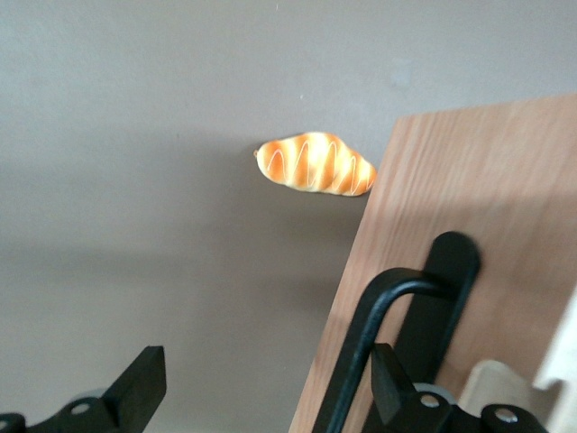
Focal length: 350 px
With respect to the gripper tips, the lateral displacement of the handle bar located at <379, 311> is 0.049 m right.
